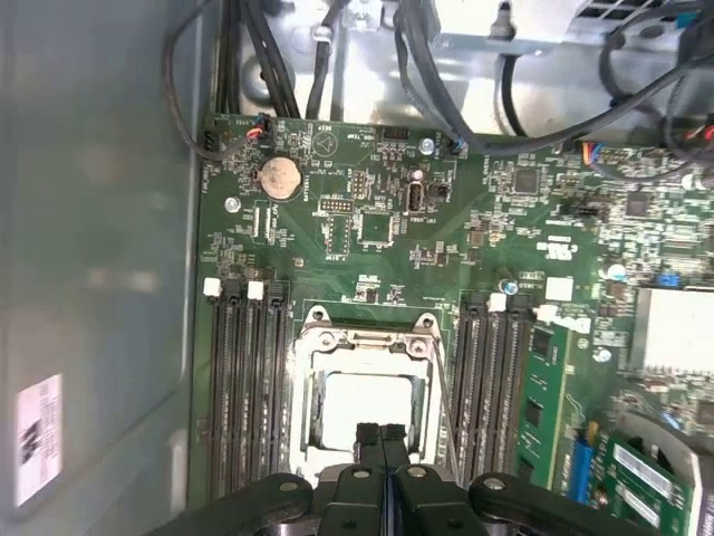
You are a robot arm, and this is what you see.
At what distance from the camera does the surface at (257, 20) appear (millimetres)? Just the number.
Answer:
218
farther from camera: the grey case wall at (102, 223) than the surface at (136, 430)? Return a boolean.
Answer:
False
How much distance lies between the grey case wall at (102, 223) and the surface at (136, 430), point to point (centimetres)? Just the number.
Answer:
8.6
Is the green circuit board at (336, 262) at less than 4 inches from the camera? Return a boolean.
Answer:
False
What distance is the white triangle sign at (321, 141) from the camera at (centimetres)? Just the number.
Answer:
22.0
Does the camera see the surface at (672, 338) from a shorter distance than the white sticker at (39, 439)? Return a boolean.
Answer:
False
